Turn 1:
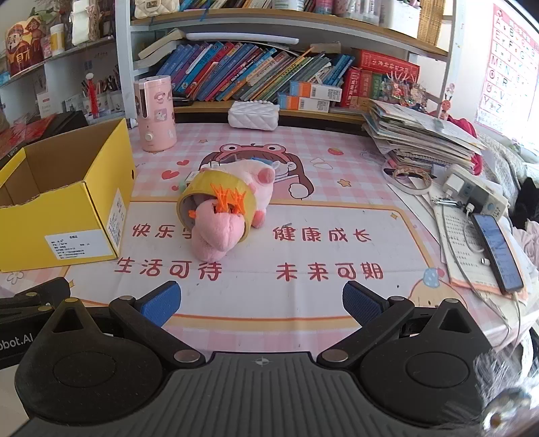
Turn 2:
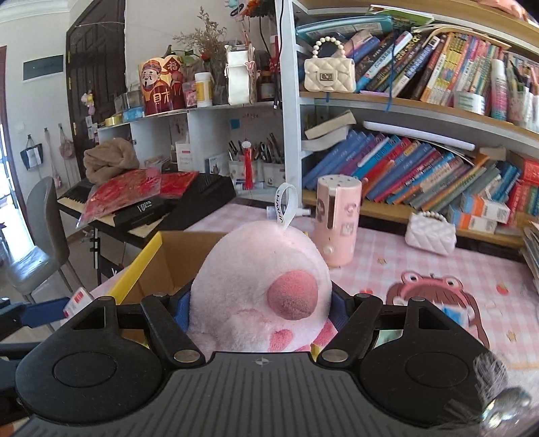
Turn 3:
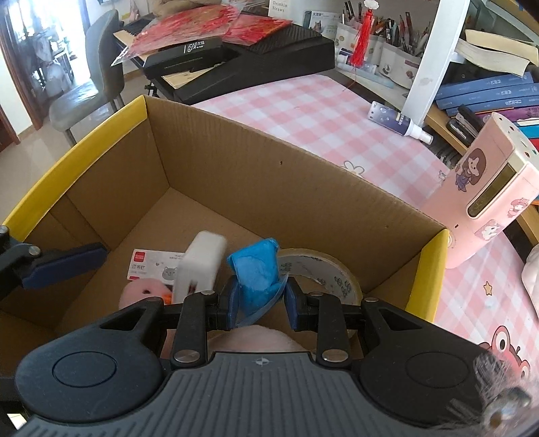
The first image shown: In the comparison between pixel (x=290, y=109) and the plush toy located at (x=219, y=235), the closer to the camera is the plush toy located at (x=219, y=235).
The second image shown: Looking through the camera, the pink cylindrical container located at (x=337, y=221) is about 42 centimeters away.
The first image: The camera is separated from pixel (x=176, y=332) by 22 centimeters.
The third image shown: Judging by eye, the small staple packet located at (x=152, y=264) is 20 centimeters from the camera.
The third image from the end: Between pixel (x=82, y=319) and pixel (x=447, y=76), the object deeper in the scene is pixel (x=447, y=76).
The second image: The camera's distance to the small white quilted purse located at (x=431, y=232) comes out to 46 centimeters.
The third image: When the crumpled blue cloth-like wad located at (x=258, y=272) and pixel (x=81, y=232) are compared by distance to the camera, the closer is the crumpled blue cloth-like wad located at (x=258, y=272).
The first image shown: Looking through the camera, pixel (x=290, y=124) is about 66 centimeters away.
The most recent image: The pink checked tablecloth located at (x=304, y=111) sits 36 centimeters from the camera.
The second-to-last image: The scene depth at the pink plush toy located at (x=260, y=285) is 9 centimeters.
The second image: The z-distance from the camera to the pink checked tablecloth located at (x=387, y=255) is 48 centimeters.
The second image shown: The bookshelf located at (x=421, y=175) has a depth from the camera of 55 centimeters.
